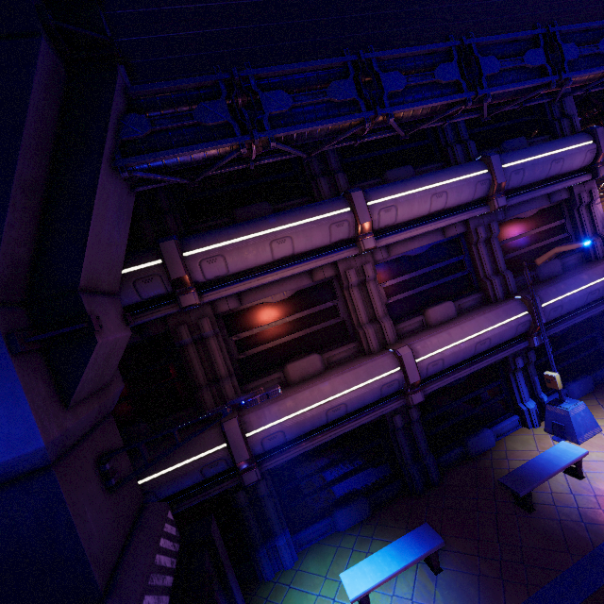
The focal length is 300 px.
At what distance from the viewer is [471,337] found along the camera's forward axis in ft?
30.3

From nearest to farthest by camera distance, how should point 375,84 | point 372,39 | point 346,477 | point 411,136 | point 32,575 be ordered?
point 32,575 → point 375,84 → point 372,39 → point 346,477 → point 411,136

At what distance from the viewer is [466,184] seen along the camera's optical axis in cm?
926

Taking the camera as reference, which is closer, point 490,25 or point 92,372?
point 92,372

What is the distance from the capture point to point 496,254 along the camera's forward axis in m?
10.5

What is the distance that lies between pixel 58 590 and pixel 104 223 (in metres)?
5.08

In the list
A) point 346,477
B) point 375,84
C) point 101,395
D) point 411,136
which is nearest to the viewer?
point 101,395

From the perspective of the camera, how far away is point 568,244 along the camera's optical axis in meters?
8.07

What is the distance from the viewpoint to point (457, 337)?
359 inches

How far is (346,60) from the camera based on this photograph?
5.74m

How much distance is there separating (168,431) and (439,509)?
8044 mm

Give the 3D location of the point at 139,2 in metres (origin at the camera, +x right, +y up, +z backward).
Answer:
(-2.72, 5.01, -5.05)

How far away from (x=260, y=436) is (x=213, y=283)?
405 centimetres

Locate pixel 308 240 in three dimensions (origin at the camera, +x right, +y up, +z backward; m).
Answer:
(0.16, 1.66, -8.09)

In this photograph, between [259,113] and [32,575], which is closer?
[32,575]

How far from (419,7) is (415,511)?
1322 cm

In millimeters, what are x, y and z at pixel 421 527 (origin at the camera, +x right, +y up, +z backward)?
(2957, -5575, -7480)

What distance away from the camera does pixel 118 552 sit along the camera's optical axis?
4.71 meters

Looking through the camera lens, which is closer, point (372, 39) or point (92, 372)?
point (92, 372)

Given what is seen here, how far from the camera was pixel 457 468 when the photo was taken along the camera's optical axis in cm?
996

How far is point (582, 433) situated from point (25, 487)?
44.5 ft

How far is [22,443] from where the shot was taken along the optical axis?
3.55m

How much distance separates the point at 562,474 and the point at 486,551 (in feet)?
11.3
